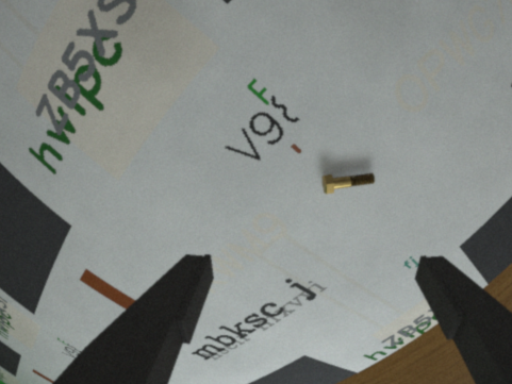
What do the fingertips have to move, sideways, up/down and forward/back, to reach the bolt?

1.7 centimetres to the right, 1.5 centimetres up and 5.2 centimetres forward in the hand's frame.

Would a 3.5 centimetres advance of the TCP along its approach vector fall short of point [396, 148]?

yes

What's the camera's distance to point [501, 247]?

The camera is 20.0 centimetres from point [501, 247].

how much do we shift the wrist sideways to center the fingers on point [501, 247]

16.2 centimetres to the right, more or less.

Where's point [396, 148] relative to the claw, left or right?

It's right for point [396, 148].

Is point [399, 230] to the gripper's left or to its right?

It's right for point [399, 230].

